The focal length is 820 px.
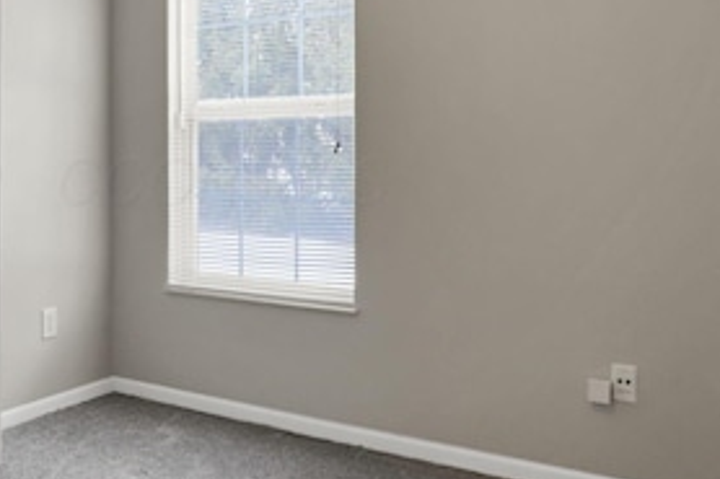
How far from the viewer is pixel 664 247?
2.84 m

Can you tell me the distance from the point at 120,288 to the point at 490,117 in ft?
6.33

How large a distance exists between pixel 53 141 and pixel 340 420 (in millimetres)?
1723

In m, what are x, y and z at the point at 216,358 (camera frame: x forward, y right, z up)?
(3.64, -0.65, -0.53)

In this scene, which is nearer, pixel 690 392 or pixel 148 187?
pixel 690 392

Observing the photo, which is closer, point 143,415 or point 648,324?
point 648,324

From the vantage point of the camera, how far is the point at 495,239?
10.1 feet

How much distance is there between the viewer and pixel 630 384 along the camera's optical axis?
2.91 meters

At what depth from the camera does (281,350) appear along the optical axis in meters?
3.49

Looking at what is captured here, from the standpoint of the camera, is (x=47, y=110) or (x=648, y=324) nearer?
(x=648, y=324)

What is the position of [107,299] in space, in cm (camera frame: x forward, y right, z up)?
(385, -123, -29)

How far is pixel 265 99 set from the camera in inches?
137

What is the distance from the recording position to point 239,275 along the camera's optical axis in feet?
11.9

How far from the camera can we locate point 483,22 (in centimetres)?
302

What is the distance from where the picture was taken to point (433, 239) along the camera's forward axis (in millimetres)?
3164

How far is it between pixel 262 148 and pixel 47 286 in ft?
3.73

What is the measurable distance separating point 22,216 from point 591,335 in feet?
7.45

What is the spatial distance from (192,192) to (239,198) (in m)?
0.26

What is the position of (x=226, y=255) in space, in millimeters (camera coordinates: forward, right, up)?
(3632, -608, -67)

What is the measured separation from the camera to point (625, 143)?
9.37 ft

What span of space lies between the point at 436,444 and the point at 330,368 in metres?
0.50
